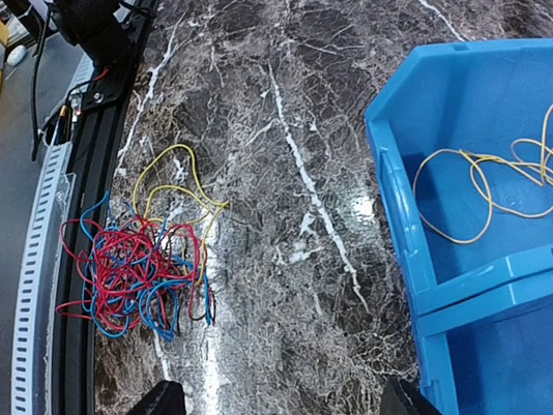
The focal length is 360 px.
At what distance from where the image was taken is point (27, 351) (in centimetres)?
29.0

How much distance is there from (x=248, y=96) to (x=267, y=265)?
18.4 cm

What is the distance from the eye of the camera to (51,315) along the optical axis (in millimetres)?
300

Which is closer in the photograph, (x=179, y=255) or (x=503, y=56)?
(x=503, y=56)

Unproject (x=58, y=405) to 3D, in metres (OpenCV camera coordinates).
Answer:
(-0.211, 0.188, 0.260)

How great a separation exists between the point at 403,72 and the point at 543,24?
1.088 ft

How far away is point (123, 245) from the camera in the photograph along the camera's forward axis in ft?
0.96

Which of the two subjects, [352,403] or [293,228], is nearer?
[352,403]

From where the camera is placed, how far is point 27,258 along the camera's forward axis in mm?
339

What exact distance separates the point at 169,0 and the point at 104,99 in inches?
9.16

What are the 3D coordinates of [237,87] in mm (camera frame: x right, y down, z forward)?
(-42, -131, 372)

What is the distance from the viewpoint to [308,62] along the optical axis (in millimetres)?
367

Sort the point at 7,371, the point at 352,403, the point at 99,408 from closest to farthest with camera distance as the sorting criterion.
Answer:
the point at 352,403
the point at 99,408
the point at 7,371

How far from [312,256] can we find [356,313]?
5.7cm

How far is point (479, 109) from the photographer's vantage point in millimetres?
236

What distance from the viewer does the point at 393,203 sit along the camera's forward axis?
233 mm

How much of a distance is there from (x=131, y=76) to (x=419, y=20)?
376 millimetres

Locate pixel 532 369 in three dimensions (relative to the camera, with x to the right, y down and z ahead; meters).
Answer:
(0.190, 0.118, 0.195)

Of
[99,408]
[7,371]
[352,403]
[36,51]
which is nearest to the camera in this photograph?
[352,403]

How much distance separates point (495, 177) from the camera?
261mm

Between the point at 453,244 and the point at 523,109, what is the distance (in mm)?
129

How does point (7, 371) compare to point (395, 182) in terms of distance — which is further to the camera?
point (7, 371)

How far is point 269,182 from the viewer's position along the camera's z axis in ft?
1.02
